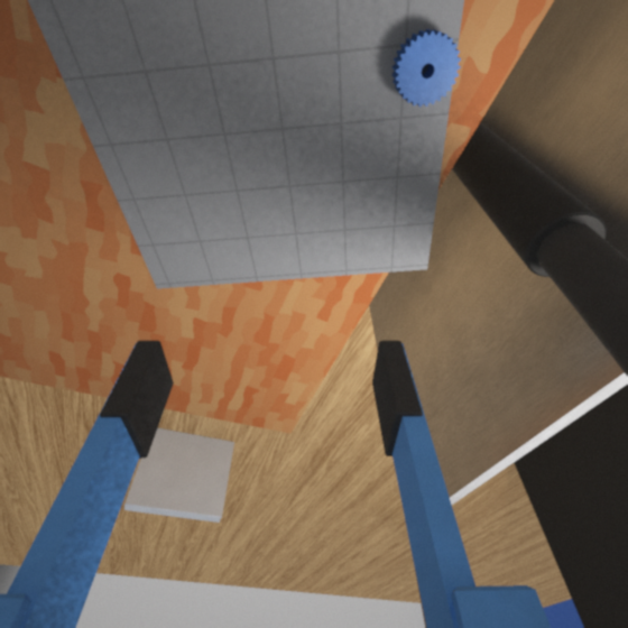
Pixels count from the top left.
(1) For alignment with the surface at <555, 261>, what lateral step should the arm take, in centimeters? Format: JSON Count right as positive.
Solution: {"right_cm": 29.0}
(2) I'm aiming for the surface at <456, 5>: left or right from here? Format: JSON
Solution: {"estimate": "right"}
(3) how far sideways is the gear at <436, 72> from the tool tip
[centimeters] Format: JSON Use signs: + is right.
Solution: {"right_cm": 12.9}
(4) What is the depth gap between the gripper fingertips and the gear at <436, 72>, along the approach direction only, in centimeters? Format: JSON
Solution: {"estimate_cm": 28.7}
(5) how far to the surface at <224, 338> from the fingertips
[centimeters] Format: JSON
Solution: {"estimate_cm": 44.9}
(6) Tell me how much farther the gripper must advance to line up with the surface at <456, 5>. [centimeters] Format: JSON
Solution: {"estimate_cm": 30.7}
